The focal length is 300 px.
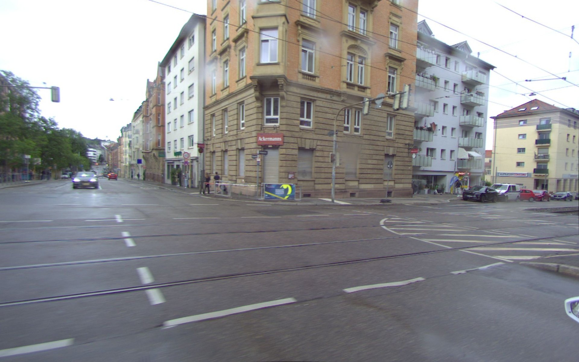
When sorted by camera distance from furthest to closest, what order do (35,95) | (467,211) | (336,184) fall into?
(35,95) > (336,184) > (467,211)

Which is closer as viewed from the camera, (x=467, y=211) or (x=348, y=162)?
(x=467, y=211)

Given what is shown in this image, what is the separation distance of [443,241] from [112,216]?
9156 millimetres

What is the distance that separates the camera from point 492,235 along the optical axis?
329 inches

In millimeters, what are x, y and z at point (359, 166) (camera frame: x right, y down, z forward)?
(5502, -1265, 23944)

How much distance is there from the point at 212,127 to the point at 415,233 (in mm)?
23518

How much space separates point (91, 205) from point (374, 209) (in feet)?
39.5

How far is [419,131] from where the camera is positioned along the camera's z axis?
32082 millimetres

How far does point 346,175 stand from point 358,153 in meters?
2.01

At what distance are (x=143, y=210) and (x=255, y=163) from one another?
10.5m

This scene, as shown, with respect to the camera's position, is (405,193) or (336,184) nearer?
(336,184)

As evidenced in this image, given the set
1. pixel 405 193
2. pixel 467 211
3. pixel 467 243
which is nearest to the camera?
pixel 467 243

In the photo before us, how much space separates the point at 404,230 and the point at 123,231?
23.6 feet

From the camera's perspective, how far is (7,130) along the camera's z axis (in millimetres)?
35860

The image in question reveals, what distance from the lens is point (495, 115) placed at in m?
64.1

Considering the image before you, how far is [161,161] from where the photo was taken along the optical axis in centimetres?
4895

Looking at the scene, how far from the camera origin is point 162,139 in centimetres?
4871

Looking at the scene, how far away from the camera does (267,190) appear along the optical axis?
58.2 ft

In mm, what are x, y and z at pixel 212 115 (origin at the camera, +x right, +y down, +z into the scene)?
(-7483, -6130, 28050)

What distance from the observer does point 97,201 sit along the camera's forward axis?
1257 centimetres

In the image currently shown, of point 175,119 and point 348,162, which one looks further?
point 175,119

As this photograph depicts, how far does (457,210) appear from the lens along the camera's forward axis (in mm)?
15767

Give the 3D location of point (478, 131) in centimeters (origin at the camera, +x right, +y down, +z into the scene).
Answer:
(2651, -703, 4216)
